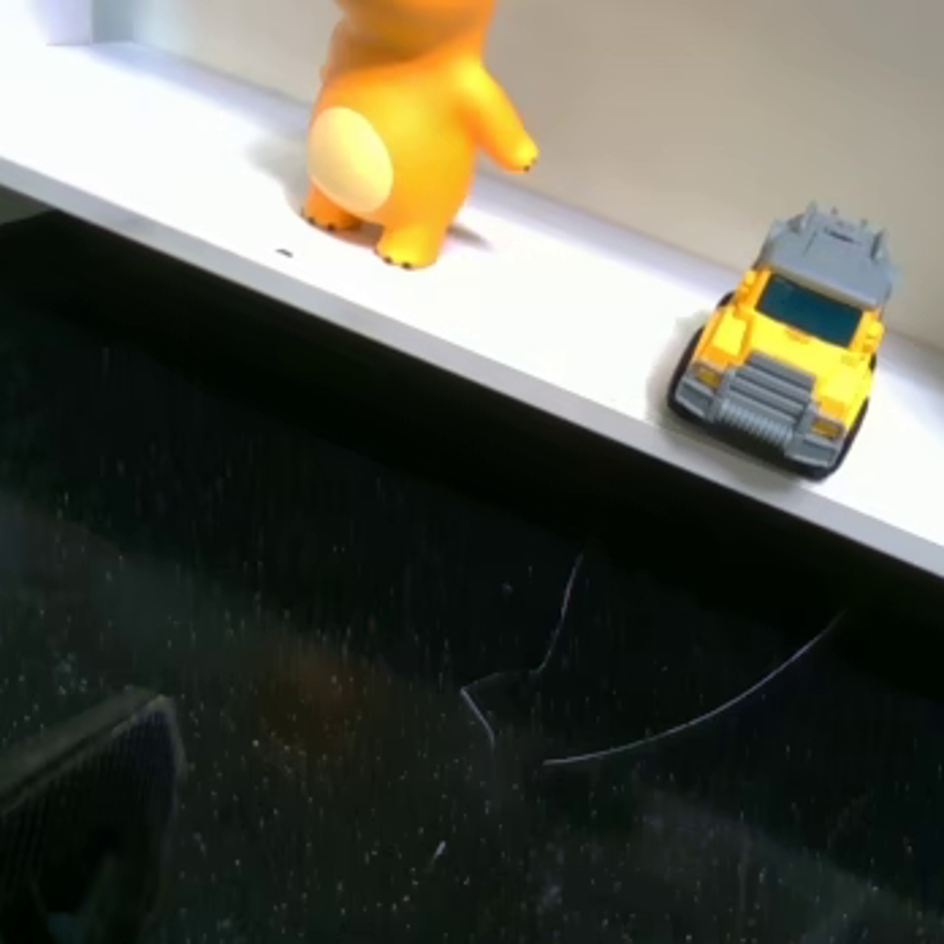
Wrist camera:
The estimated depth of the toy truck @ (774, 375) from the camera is 27.6 centimetres.
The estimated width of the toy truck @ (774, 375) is 5.4 centimetres.
